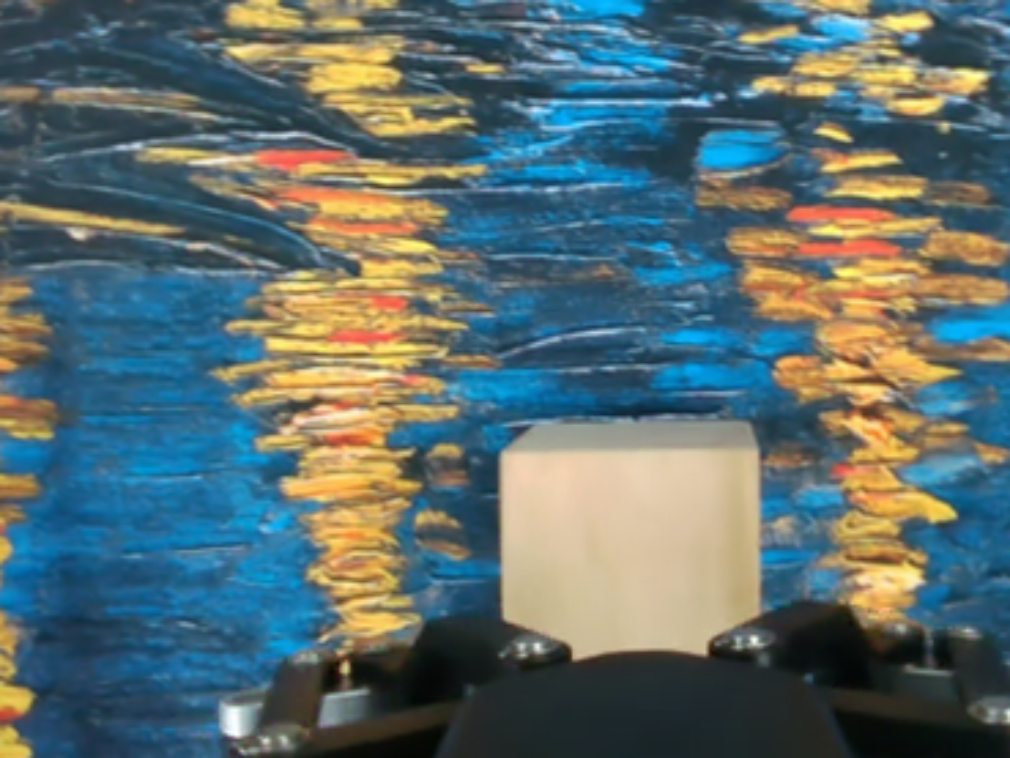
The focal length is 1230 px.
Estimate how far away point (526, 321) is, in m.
0.337
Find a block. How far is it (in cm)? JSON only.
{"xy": [628, 496], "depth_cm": 27.8}
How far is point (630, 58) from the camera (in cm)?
33.4
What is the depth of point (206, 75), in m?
0.338
